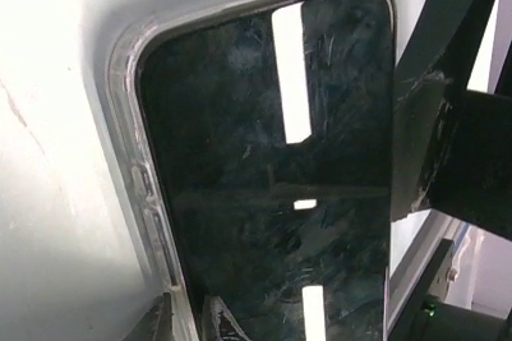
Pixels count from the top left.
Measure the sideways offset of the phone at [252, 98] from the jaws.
right: 1.7 cm
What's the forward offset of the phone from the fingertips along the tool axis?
2.5 cm
